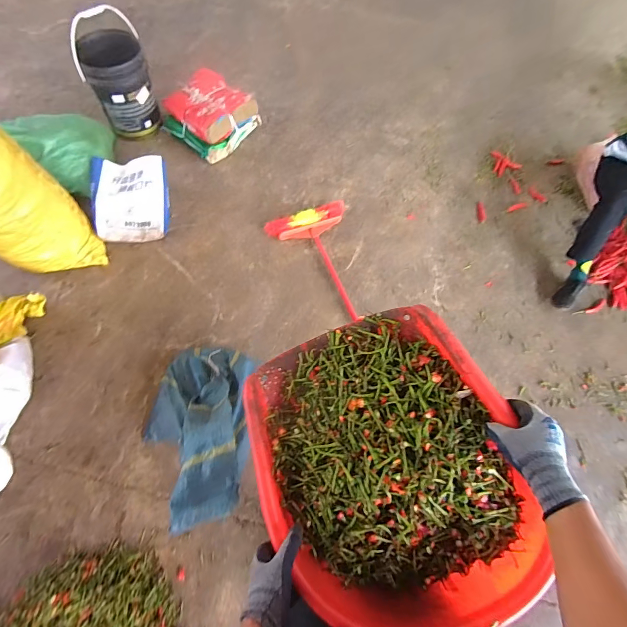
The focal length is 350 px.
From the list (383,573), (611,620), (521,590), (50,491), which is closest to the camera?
(611,620)

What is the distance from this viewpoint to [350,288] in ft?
5.063

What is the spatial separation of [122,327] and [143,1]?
2028 millimetres

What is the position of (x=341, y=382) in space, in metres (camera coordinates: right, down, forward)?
(0.049, 0.123, 0.614)

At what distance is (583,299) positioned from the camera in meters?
1.581

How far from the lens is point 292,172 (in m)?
1.792

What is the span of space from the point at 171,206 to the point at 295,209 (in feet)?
1.947

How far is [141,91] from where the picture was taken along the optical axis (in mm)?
1657

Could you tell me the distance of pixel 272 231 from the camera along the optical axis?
5.291 feet

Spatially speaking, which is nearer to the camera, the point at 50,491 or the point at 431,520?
the point at 431,520

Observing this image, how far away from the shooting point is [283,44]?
2144 millimetres

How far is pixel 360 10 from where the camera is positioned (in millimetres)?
2287

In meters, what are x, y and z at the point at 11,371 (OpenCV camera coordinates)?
(-0.952, 0.185, 1.055)

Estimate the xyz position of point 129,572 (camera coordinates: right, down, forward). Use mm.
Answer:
(-562, 791, 1006)

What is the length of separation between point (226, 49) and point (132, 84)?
2.386ft

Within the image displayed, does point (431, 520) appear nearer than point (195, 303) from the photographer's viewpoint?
Yes

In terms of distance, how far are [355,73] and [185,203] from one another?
1283 mm

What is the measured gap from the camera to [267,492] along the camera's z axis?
0.546 metres

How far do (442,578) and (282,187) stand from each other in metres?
1.628

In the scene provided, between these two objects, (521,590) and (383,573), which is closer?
(521,590)

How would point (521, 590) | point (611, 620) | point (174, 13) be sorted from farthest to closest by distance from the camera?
point (174, 13), point (521, 590), point (611, 620)

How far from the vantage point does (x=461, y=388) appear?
0.582 meters

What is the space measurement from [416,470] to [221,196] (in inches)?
60.91
